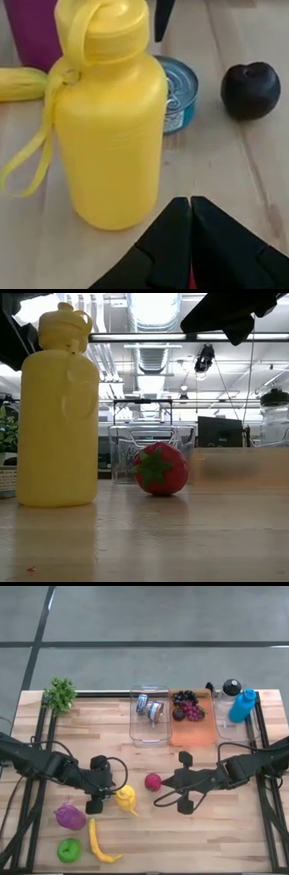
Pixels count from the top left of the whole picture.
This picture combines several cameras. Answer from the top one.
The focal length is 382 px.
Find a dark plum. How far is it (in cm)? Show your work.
Pixel: (249, 90)
Edge pixels: (221, 96), (279, 87)
Size in pixels = √((279 - 221)² + (96 - 87)²) = 59 px
Physical size ≈ 5.5 cm
Depth = focal length · physical size / size in pixels = 382 · 5.5 / 59 = 35.6 cm
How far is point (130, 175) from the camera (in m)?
0.252
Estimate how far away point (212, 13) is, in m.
0.515
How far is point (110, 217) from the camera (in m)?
0.288
